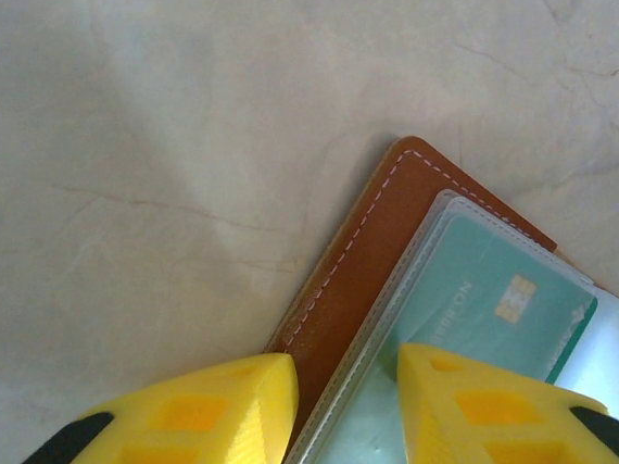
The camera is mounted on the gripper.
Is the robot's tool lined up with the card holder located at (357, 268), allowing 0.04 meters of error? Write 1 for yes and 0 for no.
1
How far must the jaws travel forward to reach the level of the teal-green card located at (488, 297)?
about 0.011 meters
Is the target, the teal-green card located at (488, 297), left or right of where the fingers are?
right
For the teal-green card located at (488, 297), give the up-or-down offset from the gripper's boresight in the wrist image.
up: 0.010 meters
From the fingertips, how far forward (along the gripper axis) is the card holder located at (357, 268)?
about 0.007 meters
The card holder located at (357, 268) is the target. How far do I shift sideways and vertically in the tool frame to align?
right: 0.004 meters, then up: 0.021 meters
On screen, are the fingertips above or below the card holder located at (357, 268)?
below
